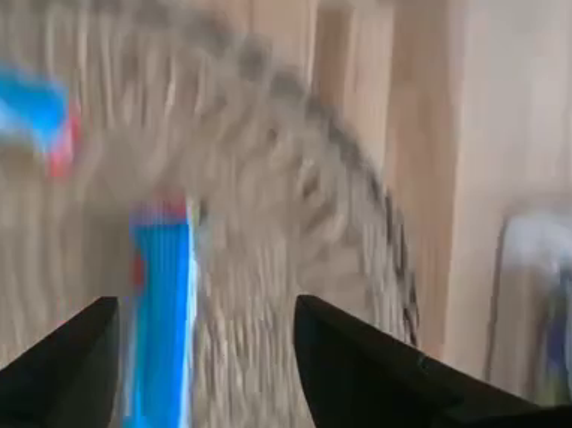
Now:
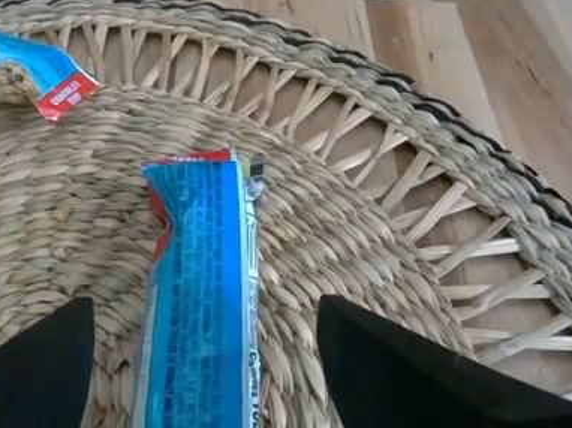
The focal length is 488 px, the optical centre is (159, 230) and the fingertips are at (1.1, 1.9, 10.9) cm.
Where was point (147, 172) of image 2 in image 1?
[130, 231]
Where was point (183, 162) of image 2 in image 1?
[154, 224]
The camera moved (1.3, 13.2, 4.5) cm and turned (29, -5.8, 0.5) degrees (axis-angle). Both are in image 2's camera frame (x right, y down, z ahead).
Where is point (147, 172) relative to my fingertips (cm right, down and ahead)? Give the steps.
Same point in image 1: (130, 231)
Lens distortion: small
Corrected for the turn = (130, 231) rotated by (-29, 5.8, -0.5) degrees = (181, 502)
Shift in y = 502 - 172 = 330 px
Pixels from centre = 502 - 230 = 272 px
Depth = (focal length * move down - pixels from centre * move ahead) / shift = (488 * 13.2 - 272 * 4.5) / 330 = (6441.6 - 1224) / 330 = 5217.6 / 330 = 15.8 cm
Right of the camera = (x - centre x) * depth / focal length = (147 - 159) * 15.8 / 488 = -0.4 cm
Down from the camera = (y - centre y) * depth / focal length = (172 - 230) * 15.8 / 488 = -1.9 cm
From the fingertips = (right, down, depth) - fingertips = (-0.4, -1.9, 15.8) - (1.1, 1.9, 10.9) = (-1.5, -3.8, 4.9) cm
If I closed now, would that point be between the fingertips? no
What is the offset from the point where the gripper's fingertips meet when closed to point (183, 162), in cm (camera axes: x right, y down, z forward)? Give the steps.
Same point in image 1: (154, 224)
Lens distortion: small
Corrected for the turn = (154, 224) rotated by (-29, 5.8, -0.5) degrees = (209, 493)
Shift in y = 493 - 162 = 331 px
Pixels from centre = 493 - 230 = 263 px
Depth = (focal length * move down - pixels from centre * move ahead) / shift = (488 * 13.2 - 263 * 4.5) / 331 = (6441.6 - 1183.5) / 331 = 5258.1 / 331 = 15.9 cm
Right of the camera = (x - centre x) * depth / focal length = (183 - 159) * 15.9 / 488 = 0.8 cm
Down from the camera = (y - centre y) * depth / focal length = (162 - 230) * 15.9 / 488 = -2.2 cm
From the fingertips = (right, down, depth) - fingertips = (0.8, -2.2, 15.9) - (1.1, 1.9, 10.9) = (-0.3, -4.1, 5.0) cm
If I closed now, would that point be between the fingertips? no
